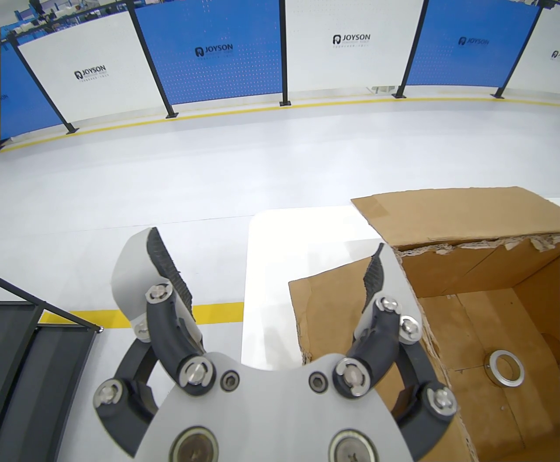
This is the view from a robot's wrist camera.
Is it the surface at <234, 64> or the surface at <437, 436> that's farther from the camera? The surface at <234, 64>
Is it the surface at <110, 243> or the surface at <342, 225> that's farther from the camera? The surface at <110, 243>
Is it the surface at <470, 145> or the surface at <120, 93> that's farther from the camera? The surface at <120, 93>
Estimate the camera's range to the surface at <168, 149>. 7 feet
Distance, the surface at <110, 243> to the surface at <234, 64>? 7 feet
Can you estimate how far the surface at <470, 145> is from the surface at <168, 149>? 10 feet
